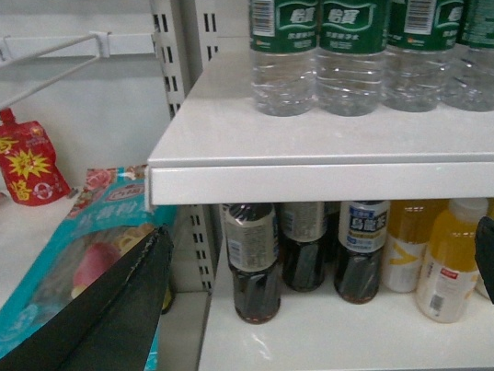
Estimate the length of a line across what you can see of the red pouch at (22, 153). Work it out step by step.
Actual size ≈ 17.0 cm
Edge pixels: (0, 111), (48, 202)
Apparent size = √((48 - 0)² + (202 - 111)²) = 103 px
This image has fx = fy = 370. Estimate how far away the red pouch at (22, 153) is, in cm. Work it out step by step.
Distance from the camera = focal length · actual size / apparent size = 370 · 17.0 / 103 = 61.1 cm
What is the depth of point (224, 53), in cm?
58.2
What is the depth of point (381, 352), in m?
0.461
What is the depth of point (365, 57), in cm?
32.6
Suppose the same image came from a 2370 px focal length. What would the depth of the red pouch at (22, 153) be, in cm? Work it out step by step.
Distance from the camera = focal length · actual size / apparent size = 2370 · 17.0 / 103 = 391.2 cm
